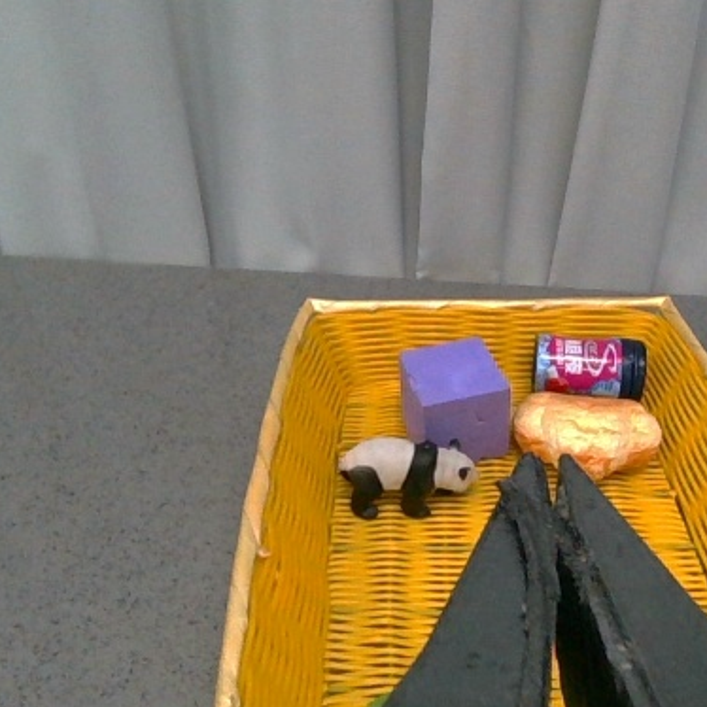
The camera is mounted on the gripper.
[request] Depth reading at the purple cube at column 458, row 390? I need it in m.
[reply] 0.464
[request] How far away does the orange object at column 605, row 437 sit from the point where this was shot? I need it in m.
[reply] 0.459
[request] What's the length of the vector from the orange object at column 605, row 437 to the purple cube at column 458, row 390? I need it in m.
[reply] 0.094
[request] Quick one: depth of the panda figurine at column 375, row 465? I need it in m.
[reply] 0.440
